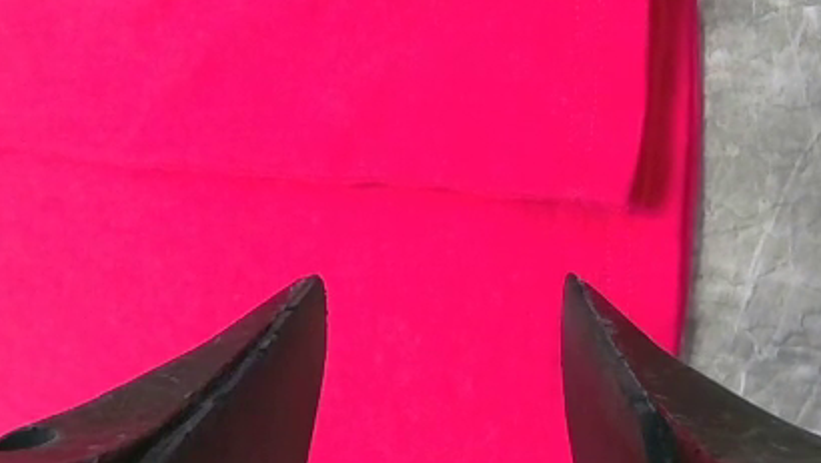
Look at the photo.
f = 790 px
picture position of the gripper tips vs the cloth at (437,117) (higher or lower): lower
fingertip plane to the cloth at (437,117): 3.7 inches
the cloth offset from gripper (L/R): left 0.2 inches
